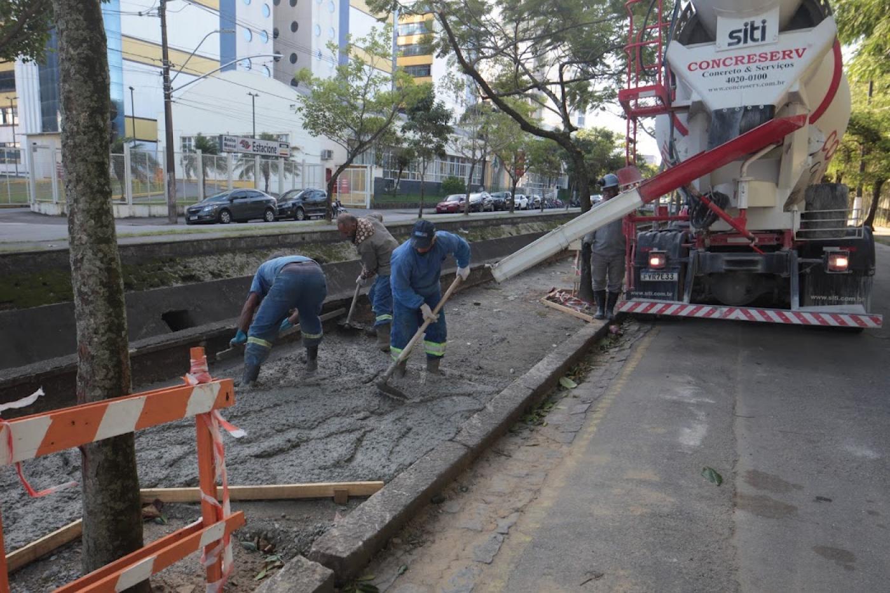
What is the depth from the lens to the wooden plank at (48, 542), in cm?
283.2
